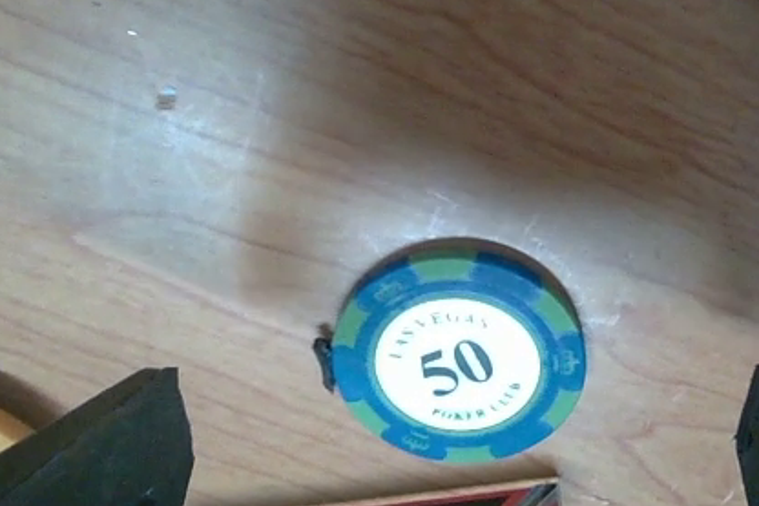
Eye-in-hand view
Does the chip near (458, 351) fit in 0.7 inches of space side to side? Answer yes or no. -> no
